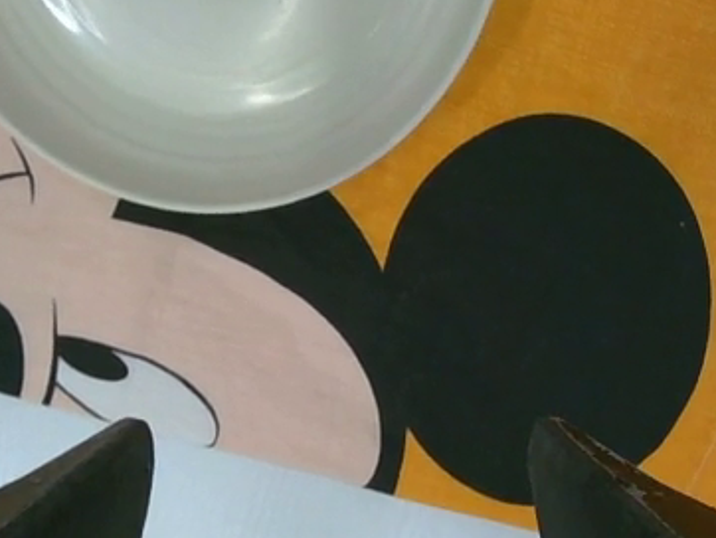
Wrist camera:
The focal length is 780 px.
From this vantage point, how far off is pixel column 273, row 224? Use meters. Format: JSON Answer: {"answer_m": 0.304}
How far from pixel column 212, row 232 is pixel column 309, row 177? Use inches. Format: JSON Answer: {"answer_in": 2.1}
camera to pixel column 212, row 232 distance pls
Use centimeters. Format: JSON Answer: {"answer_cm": 30.6}
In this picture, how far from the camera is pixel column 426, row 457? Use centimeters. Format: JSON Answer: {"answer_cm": 33.5}
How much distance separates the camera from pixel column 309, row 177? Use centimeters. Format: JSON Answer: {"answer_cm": 27.6}
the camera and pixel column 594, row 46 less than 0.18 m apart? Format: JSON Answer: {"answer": false}
